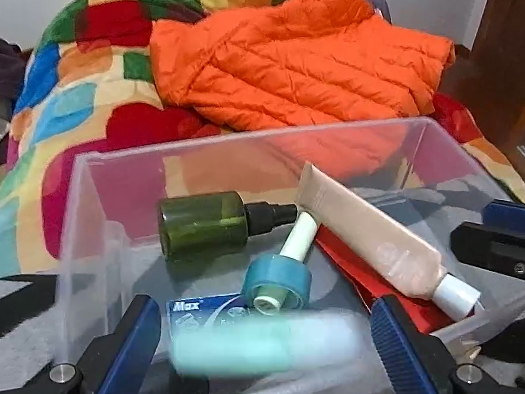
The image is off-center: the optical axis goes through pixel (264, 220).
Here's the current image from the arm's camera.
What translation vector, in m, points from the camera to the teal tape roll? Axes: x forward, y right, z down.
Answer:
0.191, 0.006, 0.041
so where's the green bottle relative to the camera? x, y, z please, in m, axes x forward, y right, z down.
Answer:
0.223, -0.038, 0.010
